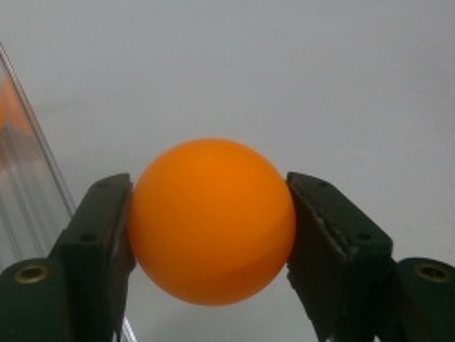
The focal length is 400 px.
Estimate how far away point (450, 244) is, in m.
0.258
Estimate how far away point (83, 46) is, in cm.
28.4
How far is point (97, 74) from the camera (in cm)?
27.3
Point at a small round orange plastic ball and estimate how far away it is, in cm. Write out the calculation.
Pixel: (211, 218)
Opposite edges: (128, 222), (295, 222)
Size in the image = 295 - 128 = 167 px
Real size ~ 3.6 cm
Depth = focal length * real size / size in the image = 400 * 3.6 / 167 = 8.6 cm
